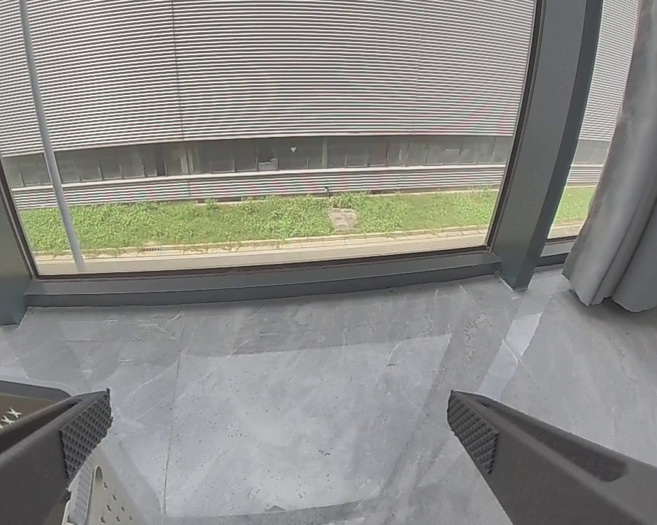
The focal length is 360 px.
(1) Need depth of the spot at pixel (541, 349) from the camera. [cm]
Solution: 88.8 cm
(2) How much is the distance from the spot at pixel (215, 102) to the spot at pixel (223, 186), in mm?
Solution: 213 mm
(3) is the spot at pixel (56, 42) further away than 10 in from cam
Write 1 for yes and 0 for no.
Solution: 1
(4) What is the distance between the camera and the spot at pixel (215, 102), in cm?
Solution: 73.8 cm
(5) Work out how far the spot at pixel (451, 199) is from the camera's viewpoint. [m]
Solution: 1.059 m
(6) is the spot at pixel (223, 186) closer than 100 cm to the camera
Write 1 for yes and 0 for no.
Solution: 1
